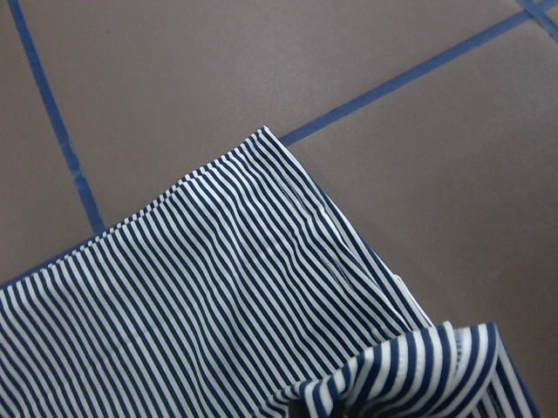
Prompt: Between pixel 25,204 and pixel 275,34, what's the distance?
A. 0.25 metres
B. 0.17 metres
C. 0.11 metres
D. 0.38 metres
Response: A. 0.25 metres

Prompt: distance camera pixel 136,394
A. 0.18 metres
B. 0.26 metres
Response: B. 0.26 metres

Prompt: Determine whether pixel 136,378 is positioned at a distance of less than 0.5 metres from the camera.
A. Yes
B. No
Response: A. Yes

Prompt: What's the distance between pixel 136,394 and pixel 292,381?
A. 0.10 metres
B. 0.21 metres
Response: A. 0.10 metres

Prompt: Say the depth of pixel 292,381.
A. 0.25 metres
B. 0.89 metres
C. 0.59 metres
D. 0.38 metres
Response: A. 0.25 metres

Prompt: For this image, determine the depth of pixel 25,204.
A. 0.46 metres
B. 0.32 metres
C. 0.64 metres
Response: B. 0.32 metres

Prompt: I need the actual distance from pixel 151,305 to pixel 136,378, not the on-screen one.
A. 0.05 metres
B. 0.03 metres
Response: A. 0.05 metres

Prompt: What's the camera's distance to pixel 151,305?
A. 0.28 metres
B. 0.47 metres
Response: A. 0.28 metres

